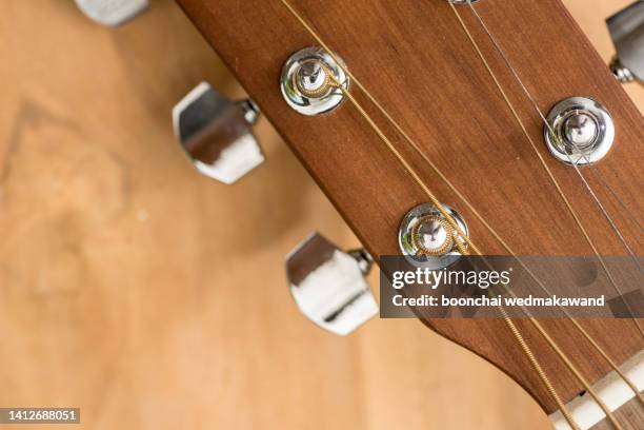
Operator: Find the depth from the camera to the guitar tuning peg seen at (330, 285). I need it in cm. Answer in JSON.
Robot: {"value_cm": 27.3}
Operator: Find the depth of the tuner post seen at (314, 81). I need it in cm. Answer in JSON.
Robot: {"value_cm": 24.2}
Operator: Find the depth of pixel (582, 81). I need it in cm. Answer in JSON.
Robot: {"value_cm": 24.8}
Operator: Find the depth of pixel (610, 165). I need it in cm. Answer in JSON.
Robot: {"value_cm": 24.9}
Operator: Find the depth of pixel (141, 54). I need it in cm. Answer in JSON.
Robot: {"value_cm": 31.0}
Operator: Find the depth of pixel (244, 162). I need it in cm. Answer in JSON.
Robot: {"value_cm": 27.6}
